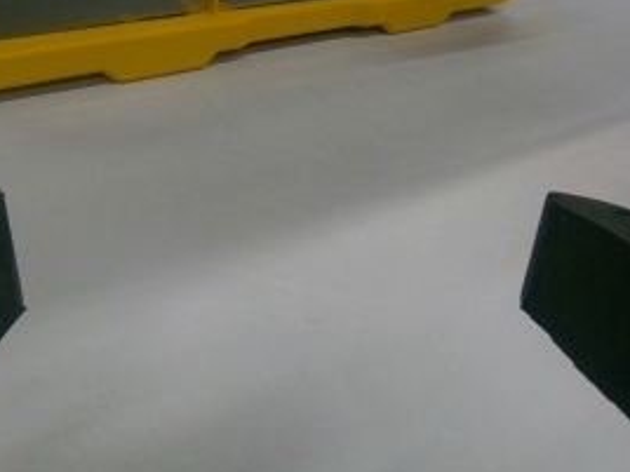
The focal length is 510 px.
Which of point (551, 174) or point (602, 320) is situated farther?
point (551, 174)

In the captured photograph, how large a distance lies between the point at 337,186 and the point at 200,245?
0.070 m

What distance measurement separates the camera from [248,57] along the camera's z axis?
0.301 m

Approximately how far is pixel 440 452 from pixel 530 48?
1.063 ft

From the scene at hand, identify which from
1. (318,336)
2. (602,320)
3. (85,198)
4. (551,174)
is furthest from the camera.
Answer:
(551,174)

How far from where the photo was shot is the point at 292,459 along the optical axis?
0.137 m

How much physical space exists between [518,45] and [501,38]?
1.3 cm

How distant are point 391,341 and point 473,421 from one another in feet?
0.109

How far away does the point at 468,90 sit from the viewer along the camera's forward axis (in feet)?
1.042

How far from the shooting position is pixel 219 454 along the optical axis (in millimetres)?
133

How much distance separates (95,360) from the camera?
0.475 feet

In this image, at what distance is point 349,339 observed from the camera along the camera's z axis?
0.556 feet

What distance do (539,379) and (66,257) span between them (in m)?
0.163

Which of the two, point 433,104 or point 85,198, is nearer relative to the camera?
point 85,198

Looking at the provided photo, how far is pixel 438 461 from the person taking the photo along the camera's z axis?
146 millimetres

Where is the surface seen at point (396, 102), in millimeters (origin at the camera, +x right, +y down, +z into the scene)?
(44, -74, 292)

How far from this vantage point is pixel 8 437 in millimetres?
124

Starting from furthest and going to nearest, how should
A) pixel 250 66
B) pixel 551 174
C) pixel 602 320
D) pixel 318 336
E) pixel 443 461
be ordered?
pixel 250 66 > pixel 551 174 > pixel 318 336 > pixel 443 461 > pixel 602 320

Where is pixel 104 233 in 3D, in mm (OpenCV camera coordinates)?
(-78, -1, 181)

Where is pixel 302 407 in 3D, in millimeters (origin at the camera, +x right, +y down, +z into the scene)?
(-4, 50, 149)

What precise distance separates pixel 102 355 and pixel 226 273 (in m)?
0.052

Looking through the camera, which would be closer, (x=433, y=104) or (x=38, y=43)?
(x=38, y=43)

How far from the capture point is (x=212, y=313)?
0.166m
